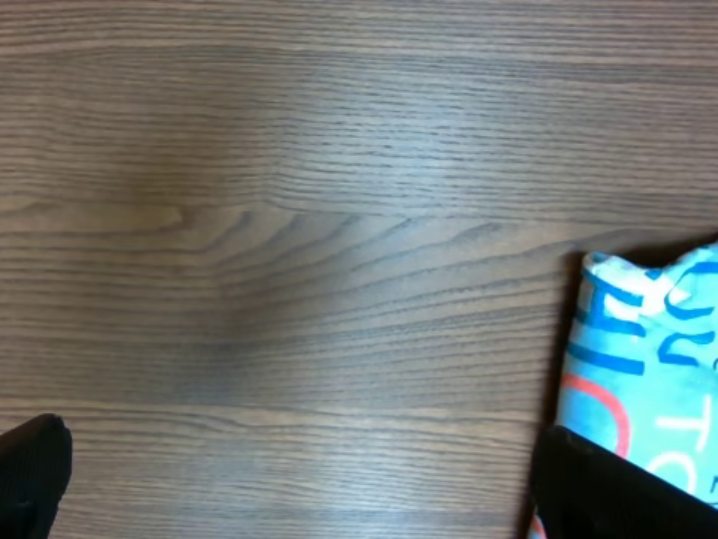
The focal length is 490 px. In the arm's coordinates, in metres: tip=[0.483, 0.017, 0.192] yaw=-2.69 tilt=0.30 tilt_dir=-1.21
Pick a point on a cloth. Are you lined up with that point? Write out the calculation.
Cloth: at (672, 354)
Going straight down, the gripper lands at: (293, 275)
Error right in the picture ~ 0.208 m
Error up in the picture ~ -0.036 m
Picture right, in the arm's axes = (cos(yaw), sin(yaw)) = (cos(-2.69), sin(-2.69)) = (-0.900, -0.436)
Picture up, in the arm's axes = (-sin(yaw), cos(yaw)) = (0.436, -0.900)
Move = error right * picture right + error up * picture up = 0.208 * (-0.900, -0.436) + (-0.036) * (0.436, -0.900) = (-0.203, -0.058) m
New position = tip + move = (0.483, 0.017) + (-0.203, -0.058) = (0.280, -0.041) m
Length of the move = sqrt((-0.203)**2 + (-0.058)**2) = 0.211 m
Lined up (within 0.02 m)? 0.211 >= 0.02, so no
